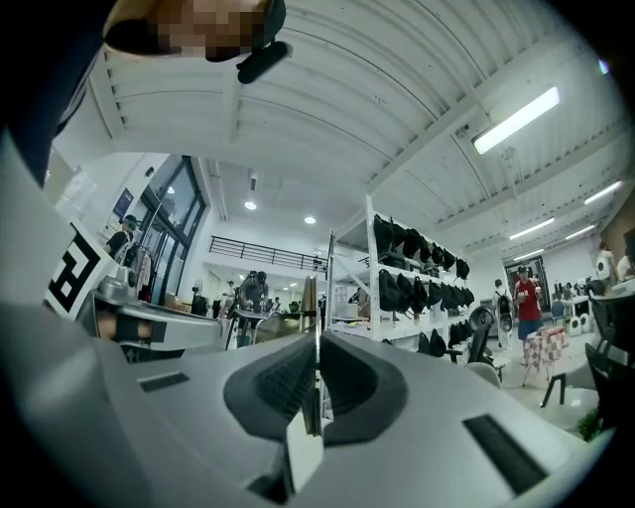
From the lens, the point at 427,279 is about 1.12 m away.
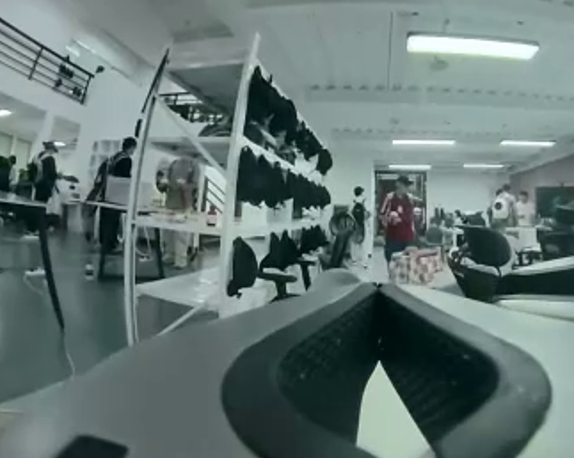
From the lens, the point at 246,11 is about 1.90 m away.
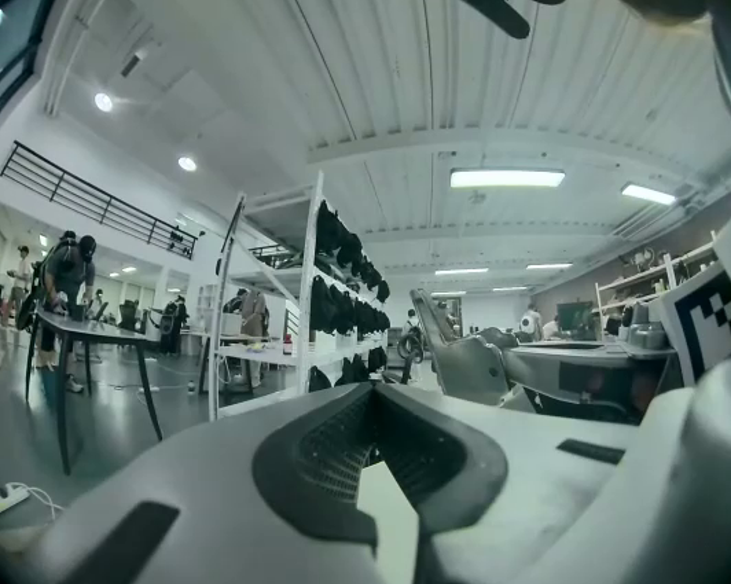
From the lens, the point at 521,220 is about 3.00 m away.
